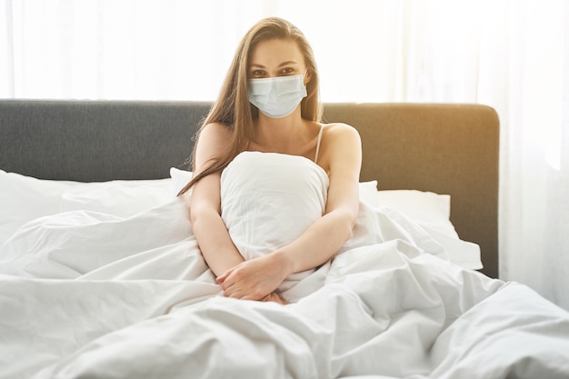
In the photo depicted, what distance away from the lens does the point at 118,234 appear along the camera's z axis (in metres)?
1.67

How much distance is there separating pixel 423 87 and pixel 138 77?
3.97 ft

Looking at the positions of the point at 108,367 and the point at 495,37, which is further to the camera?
the point at 495,37

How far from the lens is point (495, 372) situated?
3.13ft

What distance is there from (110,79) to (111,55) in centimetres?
10

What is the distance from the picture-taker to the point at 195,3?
2867 millimetres

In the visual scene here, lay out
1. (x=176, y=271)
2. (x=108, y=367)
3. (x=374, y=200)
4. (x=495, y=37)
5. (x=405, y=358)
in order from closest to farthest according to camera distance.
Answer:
1. (x=108, y=367)
2. (x=405, y=358)
3. (x=176, y=271)
4. (x=374, y=200)
5. (x=495, y=37)

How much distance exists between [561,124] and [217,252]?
5.58 ft

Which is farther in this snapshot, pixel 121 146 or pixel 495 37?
pixel 495 37

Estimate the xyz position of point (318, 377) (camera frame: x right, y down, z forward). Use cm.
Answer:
(5, 28, 102)

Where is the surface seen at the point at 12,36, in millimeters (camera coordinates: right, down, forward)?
(-1117, -626, 2812)

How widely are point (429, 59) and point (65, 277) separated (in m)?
1.92

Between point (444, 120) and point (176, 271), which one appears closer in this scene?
point (176, 271)

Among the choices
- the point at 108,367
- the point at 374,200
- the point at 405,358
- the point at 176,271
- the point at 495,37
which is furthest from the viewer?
the point at 495,37

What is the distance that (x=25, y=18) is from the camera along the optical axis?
9.20ft

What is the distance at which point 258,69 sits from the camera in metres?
1.99

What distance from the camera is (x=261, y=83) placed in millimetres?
1981

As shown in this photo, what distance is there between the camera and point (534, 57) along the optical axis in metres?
2.83

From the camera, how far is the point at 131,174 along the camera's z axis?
240cm

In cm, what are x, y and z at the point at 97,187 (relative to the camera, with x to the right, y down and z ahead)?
(-60, -1, 221)

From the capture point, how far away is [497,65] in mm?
2850

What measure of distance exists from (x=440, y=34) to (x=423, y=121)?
62cm

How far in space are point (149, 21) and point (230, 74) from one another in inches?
38.4
